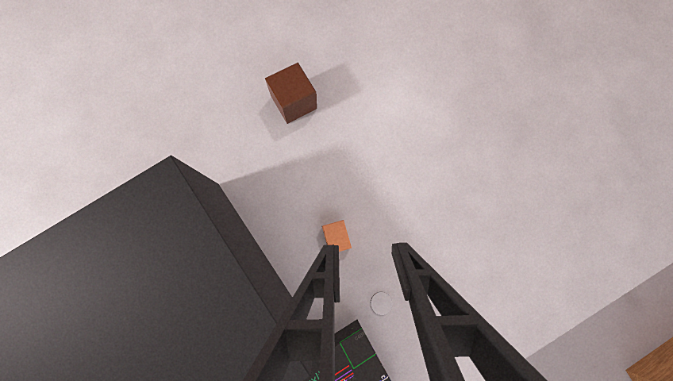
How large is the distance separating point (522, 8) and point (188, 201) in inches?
17.03

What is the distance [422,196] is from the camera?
298 millimetres

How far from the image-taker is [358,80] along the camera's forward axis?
32.1 centimetres

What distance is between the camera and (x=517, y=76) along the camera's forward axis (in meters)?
0.33

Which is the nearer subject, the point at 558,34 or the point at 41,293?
the point at 41,293

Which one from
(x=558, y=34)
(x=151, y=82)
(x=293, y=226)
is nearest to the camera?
(x=293, y=226)

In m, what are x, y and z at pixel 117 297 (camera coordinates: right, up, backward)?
(-0.138, -0.067, -0.178)

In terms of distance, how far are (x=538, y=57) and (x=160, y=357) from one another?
463 millimetres

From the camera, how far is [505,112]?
322 millimetres

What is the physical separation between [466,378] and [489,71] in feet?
1.07

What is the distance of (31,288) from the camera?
0.18 meters

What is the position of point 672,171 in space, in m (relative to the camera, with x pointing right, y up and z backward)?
(0.375, 0.022, -0.317)

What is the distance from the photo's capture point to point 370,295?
0.28 m

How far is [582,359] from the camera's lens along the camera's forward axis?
3.826ft

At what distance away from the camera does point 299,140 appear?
11.95 inches

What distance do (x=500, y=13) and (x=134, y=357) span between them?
485 mm

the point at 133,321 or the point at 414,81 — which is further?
the point at 414,81
